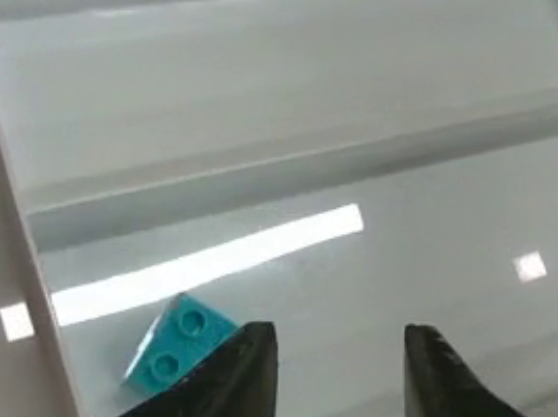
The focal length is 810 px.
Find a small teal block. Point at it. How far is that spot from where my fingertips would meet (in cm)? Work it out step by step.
Where the fingertips would meet: at (349, 342), depth ≈ 14.9 cm
Small teal block: at (191, 326), depth ≈ 25.0 cm
Forward = object depth - fingertip depth = 25.0 - 14.9 = 10.1 cm
Right of the fingertips ≈ -5.3 cm
Down from the fingertips ≈ 0.6 cm
Straight-line distance = √(forward² + right² + down²) = √(10.1² + (-5.3)² + 0.6²) = 11.4 cm
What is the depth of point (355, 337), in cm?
29.4
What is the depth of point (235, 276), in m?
0.281
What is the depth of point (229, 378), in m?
0.112
